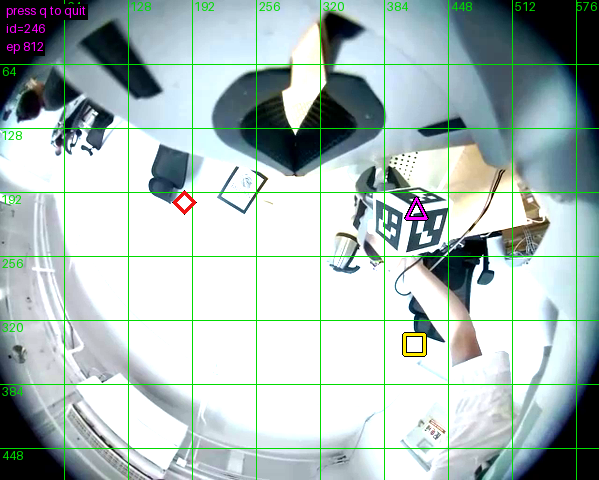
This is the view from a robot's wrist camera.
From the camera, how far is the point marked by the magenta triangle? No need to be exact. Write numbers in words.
Twelve centimetres
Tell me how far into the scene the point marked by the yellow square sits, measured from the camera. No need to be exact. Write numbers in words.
One hundred eight centimetres
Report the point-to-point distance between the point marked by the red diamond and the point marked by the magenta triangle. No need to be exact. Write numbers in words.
One hundred forty-one centimetres
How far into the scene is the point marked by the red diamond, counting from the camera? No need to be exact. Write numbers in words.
Ninety-eight centimetres
